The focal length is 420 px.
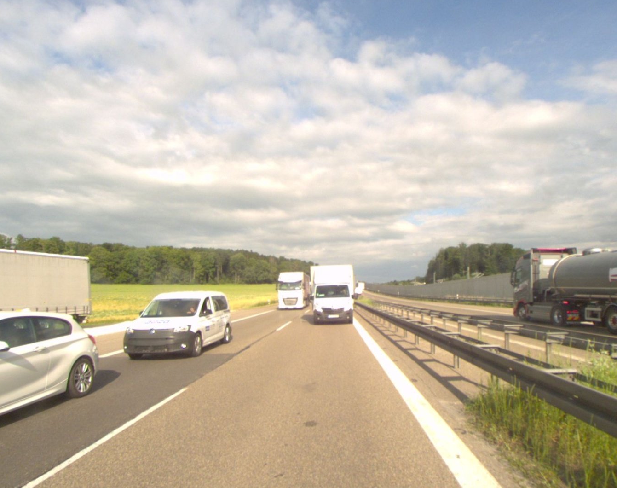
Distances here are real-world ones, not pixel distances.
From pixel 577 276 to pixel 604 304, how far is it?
1581mm

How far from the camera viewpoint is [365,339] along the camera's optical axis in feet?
47.2

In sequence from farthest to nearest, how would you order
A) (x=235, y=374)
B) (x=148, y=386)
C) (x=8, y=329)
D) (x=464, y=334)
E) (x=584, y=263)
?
1. (x=584, y=263)
2. (x=464, y=334)
3. (x=235, y=374)
4. (x=148, y=386)
5. (x=8, y=329)

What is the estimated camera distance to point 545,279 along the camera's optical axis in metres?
19.7

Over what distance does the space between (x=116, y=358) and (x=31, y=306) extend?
1155cm

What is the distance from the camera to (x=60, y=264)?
22587 millimetres

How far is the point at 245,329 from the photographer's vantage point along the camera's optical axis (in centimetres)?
2066

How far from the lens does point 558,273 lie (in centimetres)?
1921

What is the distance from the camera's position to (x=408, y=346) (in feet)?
39.6

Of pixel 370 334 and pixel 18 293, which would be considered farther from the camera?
pixel 18 293

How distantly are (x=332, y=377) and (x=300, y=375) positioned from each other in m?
0.69

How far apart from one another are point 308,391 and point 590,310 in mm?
14380

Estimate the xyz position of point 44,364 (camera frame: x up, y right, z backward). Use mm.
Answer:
(-1711, -3699, -5942)

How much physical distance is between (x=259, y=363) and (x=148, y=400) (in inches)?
143

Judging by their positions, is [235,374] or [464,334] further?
[464,334]

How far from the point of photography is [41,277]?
21.5 meters

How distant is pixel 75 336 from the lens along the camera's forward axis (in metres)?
6.96

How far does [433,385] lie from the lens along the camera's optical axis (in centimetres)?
697

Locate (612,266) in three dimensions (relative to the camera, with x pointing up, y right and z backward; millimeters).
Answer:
(-842, 11544, -15244)

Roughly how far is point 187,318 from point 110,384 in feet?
13.4

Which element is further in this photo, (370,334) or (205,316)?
(370,334)

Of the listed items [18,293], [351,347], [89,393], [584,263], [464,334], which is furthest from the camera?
[18,293]

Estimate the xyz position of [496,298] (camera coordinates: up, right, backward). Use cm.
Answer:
(-655, 2271, -4874)
